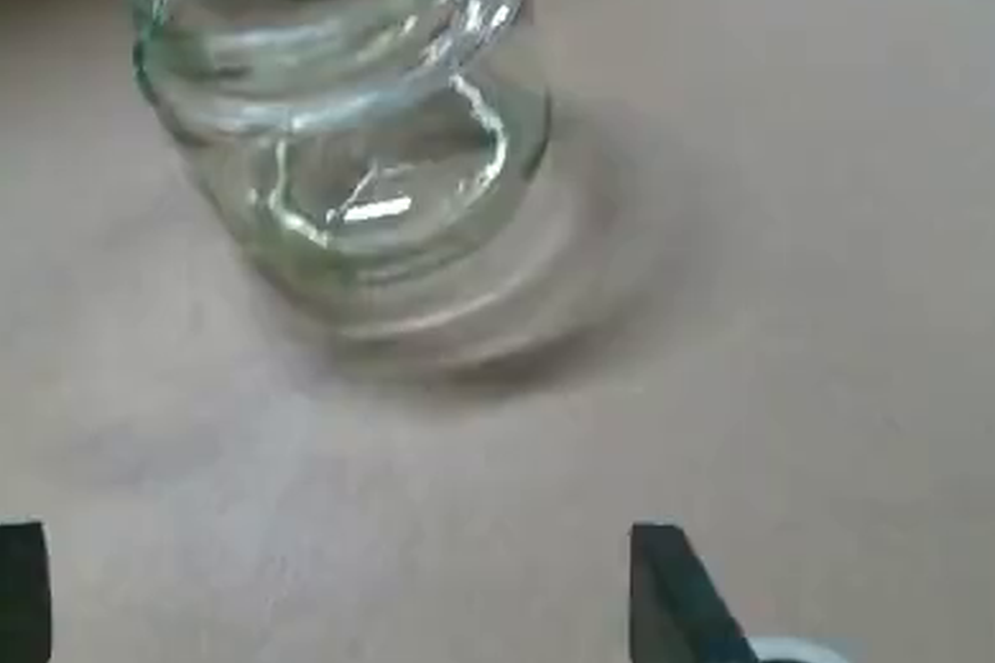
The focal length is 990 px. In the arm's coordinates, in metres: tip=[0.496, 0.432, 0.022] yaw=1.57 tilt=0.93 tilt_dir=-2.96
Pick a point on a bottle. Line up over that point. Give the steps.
Bottle: at (343, 59)
Where the gripper would land: (382, 595)
Gap right in the image ≈ 0.007 m (as if seen from straight overhead; perspective puts the point's pixel left of the landing spot)
Gap up in the image ≈ 0.075 m
Image right, in the arm's axes = (cos(yaw), sin(yaw)) = (cos(1.57), sin(1.57)) = (0.001, 1.000)
Image up, in the arm's axes = (-sin(yaw), cos(yaw)) = (-1.000, 0.001)
Move = gap right * image right + gap up * image up = 0.007 * (0.001, 1.000) + 0.075 * (-1.000, 0.001) = (-0.075, 0.007) m
Goal = tip + move = (0.496, 0.432) + (-0.075, 0.007) = (0.421, 0.439) m
Distance to move = sqrt((-0.075)^2 + 0.007^2) = 0.075 m
Lined up before moving (within 0.02 m)? 0.075 >= 0.02, so no
